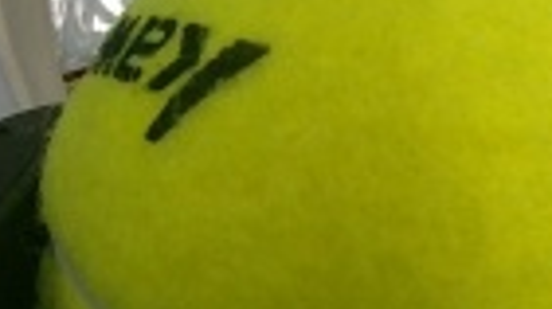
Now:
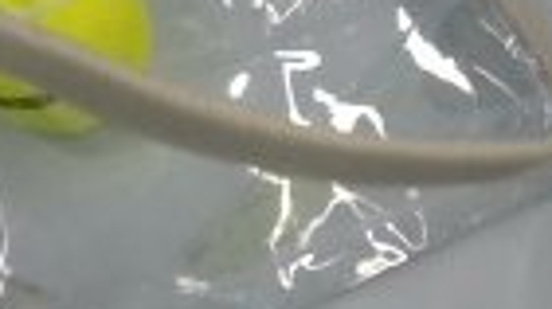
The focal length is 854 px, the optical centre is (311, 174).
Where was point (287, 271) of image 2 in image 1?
hidden
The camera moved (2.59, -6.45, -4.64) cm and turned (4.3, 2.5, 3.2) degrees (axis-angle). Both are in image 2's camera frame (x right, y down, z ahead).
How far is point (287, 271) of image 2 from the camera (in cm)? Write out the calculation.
Match in image 1: hidden, so can't triangulate
Depth ≈ 30.9 cm
